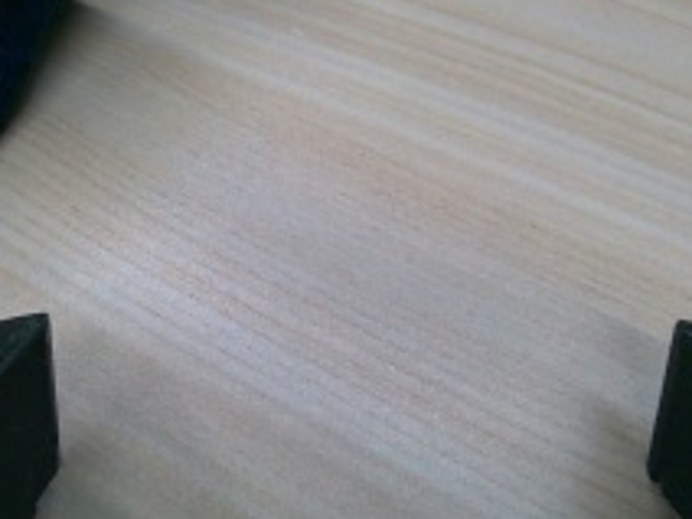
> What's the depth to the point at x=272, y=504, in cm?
~9.8 centimetres
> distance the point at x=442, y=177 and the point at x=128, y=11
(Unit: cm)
~7.4 centimetres
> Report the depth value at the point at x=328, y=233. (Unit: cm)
~12.1 centimetres
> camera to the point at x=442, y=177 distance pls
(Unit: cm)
~12.9 centimetres
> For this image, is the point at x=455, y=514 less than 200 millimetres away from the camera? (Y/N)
Y
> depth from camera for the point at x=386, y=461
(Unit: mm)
~102 millimetres
